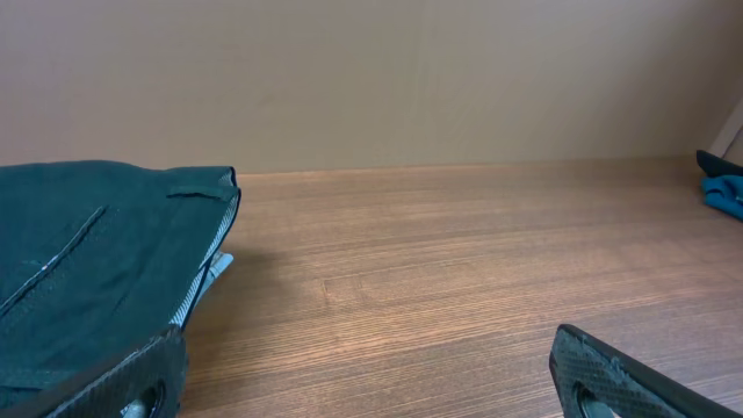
**Question:** Lateral offset direction of the fabric at (114, 226) relative to the TCP: left or right?
**Answer:** Left

**Question:** Forward gap along the gripper's axis between gripper tips and the fabric at (114, 226)?
**Answer:** 6.7 in

